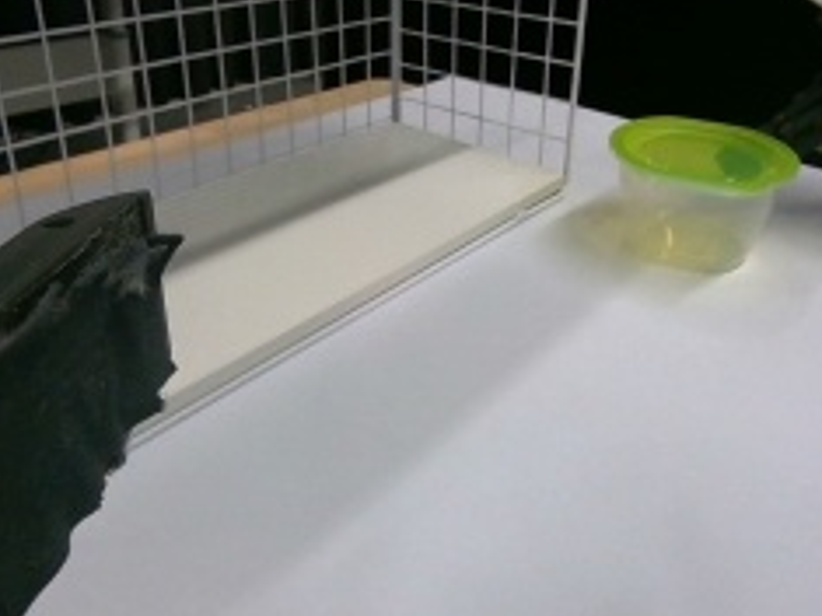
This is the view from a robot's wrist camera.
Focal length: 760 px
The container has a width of 78 mm.
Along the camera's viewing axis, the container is 379 mm out.
